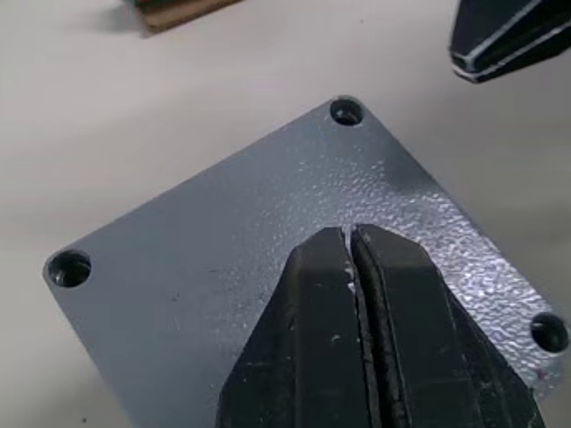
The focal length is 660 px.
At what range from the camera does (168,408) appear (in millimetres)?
106

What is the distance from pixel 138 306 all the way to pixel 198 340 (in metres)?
0.013

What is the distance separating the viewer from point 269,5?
0.236m

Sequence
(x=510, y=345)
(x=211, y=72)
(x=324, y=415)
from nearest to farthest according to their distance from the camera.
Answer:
(x=324, y=415) < (x=510, y=345) < (x=211, y=72)

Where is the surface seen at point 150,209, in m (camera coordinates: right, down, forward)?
(-0.026, -0.001, 0.123)

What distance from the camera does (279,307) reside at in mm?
75

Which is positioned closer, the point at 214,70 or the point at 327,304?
the point at 327,304

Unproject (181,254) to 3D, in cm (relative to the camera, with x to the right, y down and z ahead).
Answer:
(-1.9, 0.7, 11.9)

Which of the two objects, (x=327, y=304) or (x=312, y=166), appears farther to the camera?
(x=312, y=166)

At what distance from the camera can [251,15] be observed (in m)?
0.233

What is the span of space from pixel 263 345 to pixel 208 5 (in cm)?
18.4

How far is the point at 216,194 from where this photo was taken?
0.125 meters

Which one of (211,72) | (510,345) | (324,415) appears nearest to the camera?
(324,415)

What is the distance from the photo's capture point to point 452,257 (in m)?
0.122

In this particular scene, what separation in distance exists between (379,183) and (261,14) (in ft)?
0.418

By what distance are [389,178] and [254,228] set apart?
0.029 meters

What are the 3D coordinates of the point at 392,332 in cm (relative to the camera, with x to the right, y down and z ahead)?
(1.1, 1.2, 6.8)

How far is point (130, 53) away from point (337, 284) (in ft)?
0.552

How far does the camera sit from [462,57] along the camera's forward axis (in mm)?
124

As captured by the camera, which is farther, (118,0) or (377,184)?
(118,0)

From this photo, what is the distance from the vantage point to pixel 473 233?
0.407ft

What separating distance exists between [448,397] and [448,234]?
6.5cm

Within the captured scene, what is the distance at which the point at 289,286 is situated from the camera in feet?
0.255
